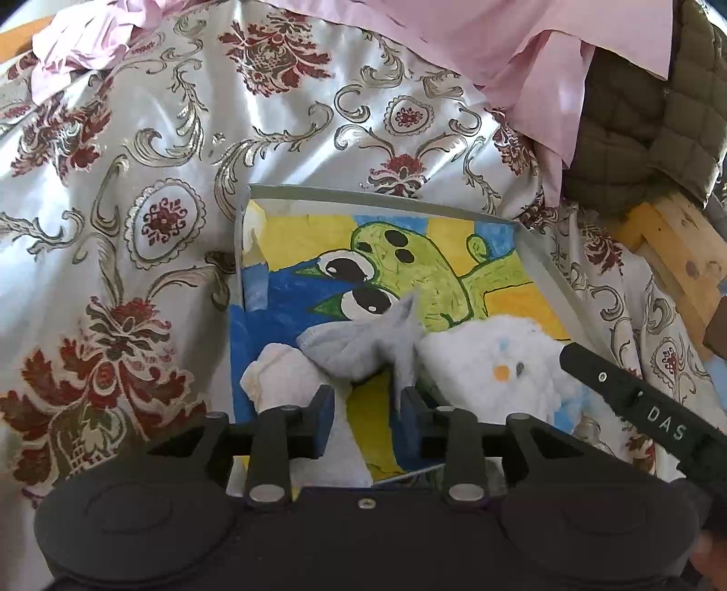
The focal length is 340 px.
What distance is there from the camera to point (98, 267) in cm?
19.5

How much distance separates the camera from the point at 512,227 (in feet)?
1.384

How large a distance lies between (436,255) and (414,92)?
236mm

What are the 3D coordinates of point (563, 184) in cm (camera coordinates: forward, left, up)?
(53.9, -37.1, 25.0)

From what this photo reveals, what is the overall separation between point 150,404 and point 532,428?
0.622ft

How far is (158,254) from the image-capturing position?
0.758 ft

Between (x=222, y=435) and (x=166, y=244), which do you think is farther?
(x=166, y=244)

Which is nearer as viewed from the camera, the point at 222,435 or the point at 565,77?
the point at 222,435

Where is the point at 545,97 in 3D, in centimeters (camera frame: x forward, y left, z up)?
(44.0, -30.4, 37.4)

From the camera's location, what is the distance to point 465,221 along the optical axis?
0.392 m

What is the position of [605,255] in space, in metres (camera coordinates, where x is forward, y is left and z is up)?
(0.427, -0.366, 0.093)

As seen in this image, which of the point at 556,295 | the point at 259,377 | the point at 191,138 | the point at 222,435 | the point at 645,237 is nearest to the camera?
the point at 222,435

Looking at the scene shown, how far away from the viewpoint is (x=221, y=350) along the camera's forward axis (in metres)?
0.221

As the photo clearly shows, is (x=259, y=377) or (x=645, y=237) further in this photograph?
(x=645, y=237)

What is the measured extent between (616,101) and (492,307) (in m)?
0.522

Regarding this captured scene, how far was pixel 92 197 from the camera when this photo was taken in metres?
0.215

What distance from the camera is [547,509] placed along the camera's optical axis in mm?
50

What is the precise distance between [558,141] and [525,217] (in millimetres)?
184

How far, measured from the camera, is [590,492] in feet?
0.172

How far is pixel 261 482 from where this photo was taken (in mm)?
63

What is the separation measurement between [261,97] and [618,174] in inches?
23.47

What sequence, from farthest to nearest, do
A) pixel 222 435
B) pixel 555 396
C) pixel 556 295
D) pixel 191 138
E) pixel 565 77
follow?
pixel 565 77 → pixel 556 295 → pixel 191 138 → pixel 555 396 → pixel 222 435

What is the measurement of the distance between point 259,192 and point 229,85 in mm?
147
